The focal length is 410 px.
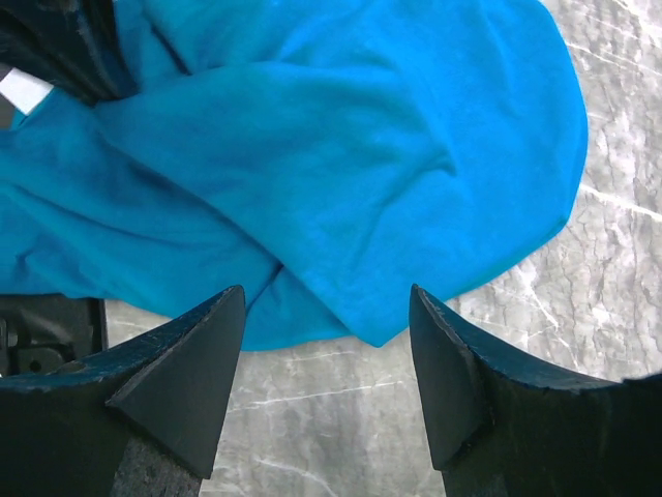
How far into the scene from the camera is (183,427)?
94 millimetres

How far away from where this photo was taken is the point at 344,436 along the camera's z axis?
0.241 metres

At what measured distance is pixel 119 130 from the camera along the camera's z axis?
0.537ft

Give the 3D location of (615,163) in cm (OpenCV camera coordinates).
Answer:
(16.7, -5.0, 24.3)

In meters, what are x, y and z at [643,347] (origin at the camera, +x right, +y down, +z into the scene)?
(0.191, 0.063, 0.252)

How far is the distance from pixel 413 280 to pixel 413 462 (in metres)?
0.120

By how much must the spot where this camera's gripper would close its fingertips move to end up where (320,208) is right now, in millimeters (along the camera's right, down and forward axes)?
(-4, -36, 43)

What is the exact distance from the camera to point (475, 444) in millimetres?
77

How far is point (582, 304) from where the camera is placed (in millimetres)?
247

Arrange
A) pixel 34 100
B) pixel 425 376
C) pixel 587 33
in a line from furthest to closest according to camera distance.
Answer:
pixel 587 33 > pixel 34 100 > pixel 425 376

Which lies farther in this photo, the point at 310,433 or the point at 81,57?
the point at 310,433

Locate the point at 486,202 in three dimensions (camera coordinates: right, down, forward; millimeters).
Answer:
(78, -23, 214)

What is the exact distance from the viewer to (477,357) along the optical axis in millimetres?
83

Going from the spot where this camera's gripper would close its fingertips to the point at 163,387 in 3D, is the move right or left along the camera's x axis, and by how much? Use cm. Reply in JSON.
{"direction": "left", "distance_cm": 3.1}

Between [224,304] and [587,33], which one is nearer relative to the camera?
[224,304]

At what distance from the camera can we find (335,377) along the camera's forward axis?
0.782ft

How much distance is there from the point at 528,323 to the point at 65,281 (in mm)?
261

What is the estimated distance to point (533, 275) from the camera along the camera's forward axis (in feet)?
0.799

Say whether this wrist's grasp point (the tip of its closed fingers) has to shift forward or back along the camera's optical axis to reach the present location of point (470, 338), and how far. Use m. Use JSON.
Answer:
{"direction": "back", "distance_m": 0.053}

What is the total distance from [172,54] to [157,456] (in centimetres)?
17.0

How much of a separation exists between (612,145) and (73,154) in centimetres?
29.6

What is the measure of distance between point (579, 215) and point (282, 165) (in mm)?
181

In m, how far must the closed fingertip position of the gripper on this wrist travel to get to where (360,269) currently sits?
0.058

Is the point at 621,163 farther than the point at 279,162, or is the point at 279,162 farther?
the point at 621,163

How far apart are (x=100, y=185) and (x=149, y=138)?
48 millimetres

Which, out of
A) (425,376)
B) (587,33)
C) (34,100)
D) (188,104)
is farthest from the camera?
(587,33)

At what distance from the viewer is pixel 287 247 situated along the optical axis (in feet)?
0.649
